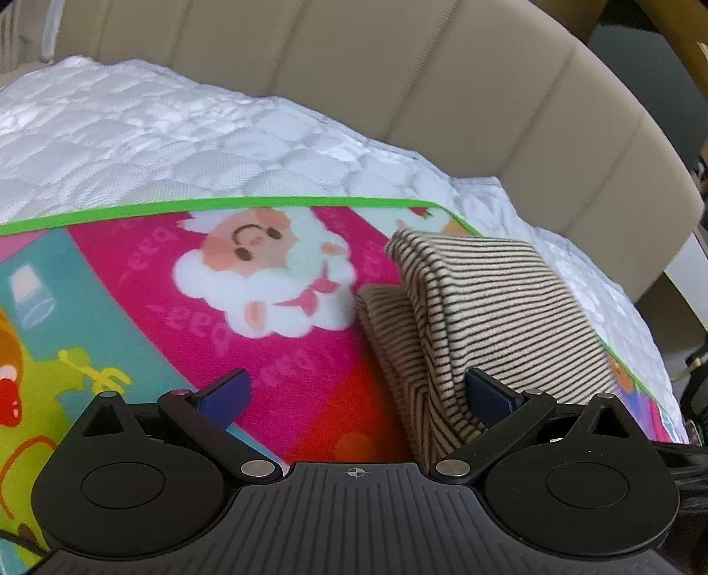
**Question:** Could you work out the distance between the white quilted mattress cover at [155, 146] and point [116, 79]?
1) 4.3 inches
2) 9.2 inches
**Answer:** 2)

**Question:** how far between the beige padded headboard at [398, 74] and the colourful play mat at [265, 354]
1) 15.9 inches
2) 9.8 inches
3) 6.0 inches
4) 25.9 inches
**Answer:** 1)

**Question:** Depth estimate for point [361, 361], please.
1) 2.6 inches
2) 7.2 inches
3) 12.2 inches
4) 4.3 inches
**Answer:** 2)

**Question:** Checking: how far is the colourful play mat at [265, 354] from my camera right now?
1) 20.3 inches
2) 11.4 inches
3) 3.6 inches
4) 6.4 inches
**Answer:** 4)

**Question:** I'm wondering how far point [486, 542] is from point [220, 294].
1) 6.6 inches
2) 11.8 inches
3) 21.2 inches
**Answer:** 1)

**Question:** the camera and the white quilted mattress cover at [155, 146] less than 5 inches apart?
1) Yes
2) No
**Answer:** 2)

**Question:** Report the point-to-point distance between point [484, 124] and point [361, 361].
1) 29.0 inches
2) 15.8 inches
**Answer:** 2)

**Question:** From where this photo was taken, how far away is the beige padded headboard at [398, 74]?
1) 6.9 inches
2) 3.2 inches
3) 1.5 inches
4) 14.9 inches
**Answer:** 4)

